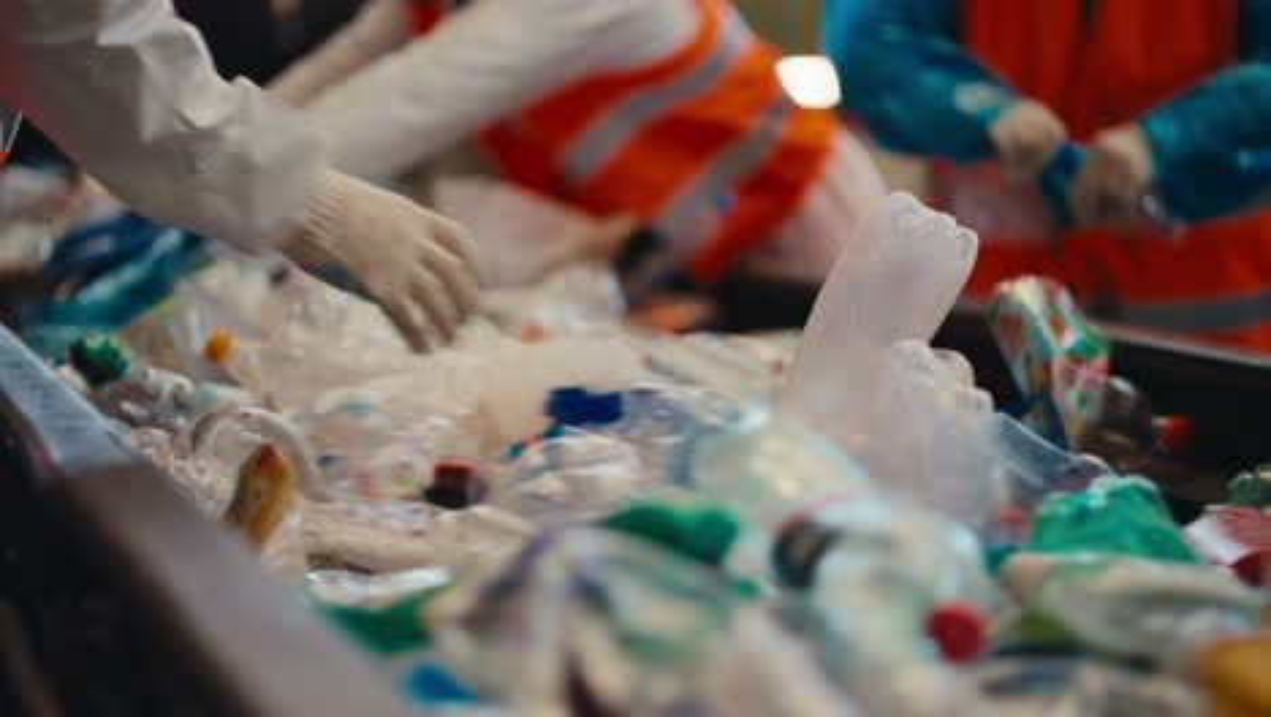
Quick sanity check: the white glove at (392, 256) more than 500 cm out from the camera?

No

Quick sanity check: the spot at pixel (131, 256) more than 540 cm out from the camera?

No

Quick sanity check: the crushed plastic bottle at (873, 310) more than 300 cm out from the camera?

No

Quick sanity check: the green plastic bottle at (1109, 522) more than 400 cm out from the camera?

No

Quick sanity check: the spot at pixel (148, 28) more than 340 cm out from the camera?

No

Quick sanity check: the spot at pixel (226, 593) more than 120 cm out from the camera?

Yes

